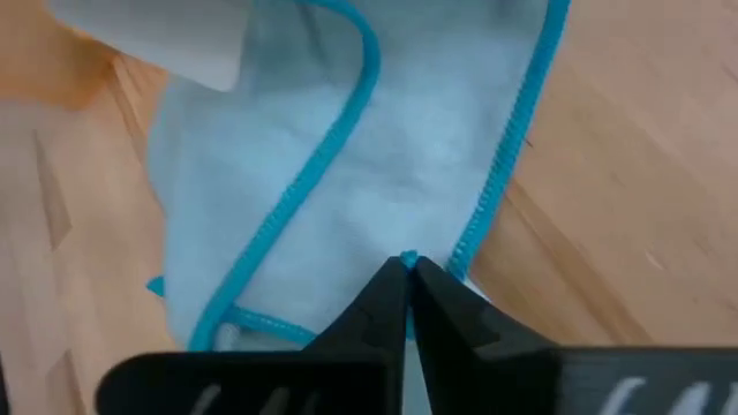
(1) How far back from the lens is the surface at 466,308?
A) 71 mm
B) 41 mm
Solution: A) 71 mm
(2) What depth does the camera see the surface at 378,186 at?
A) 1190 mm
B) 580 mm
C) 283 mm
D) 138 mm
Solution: D) 138 mm
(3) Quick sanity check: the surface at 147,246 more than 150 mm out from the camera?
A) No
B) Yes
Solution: B) Yes
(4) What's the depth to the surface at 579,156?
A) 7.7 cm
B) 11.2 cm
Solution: B) 11.2 cm
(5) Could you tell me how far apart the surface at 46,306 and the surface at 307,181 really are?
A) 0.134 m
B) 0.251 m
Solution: B) 0.251 m
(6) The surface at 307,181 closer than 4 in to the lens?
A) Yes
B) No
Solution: B) No
